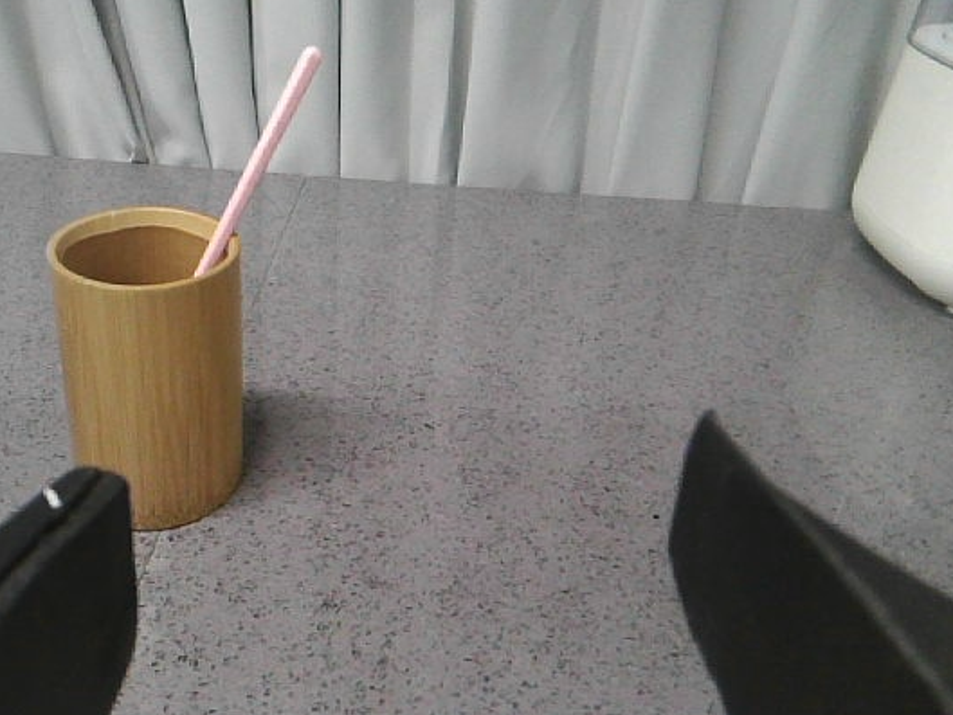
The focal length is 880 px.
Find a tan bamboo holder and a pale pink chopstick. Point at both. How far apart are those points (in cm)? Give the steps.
Tan bamboo holder: at (148, 366), depth ≈ 37.6 cm
Pale pink chopstick: at (262, 157), depth ≈ 38.2 cm
Difference in the image plane ≈ 10.1 cm
Depth difference = 38.2 - 37.6 = 0.6 cm
Total distance = √(difference in the image plane² + depth difference²) = √(10.1² + 0.6²) = 10.1 cm
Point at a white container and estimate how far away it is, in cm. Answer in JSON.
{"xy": [917, 168], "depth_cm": 63.9}
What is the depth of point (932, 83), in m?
0.63
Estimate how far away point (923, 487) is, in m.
0.47
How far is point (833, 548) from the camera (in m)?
0.09
